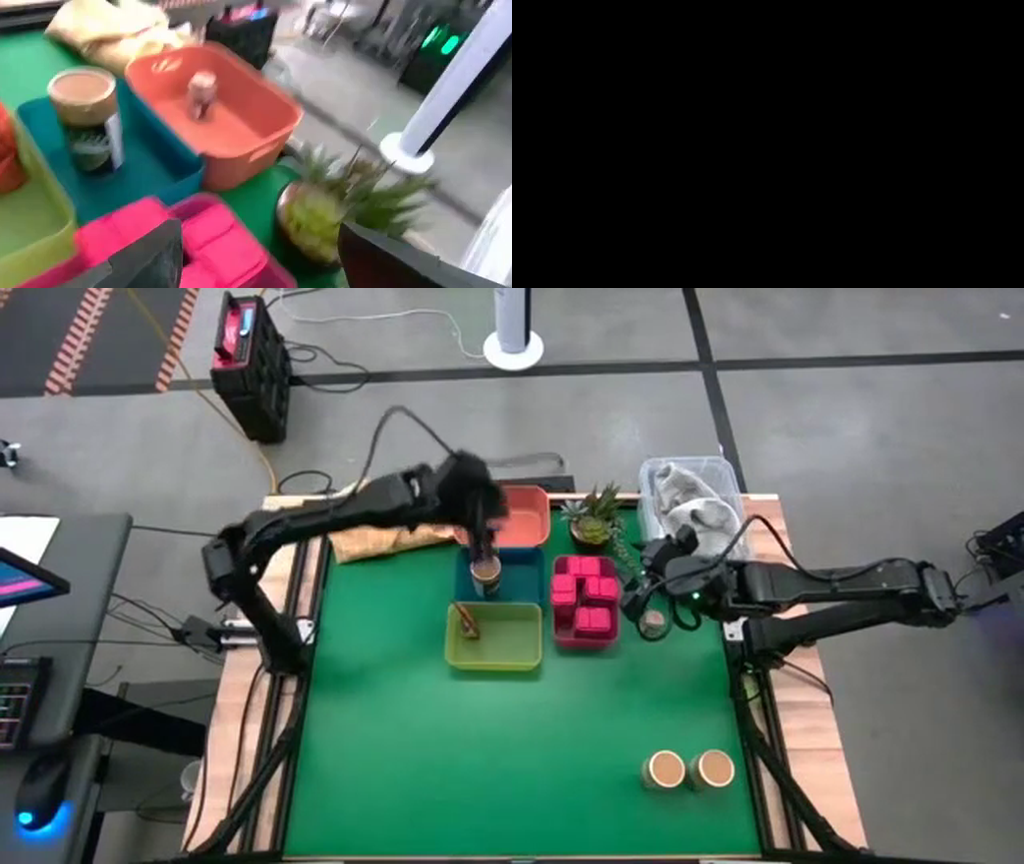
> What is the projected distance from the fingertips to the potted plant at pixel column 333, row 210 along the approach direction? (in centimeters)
17.1 cm
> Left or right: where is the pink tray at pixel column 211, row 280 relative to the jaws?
left
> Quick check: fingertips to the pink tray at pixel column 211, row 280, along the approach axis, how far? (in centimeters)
8.7 cm
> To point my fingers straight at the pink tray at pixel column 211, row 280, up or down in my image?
down
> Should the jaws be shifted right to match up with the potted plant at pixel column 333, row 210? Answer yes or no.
yes
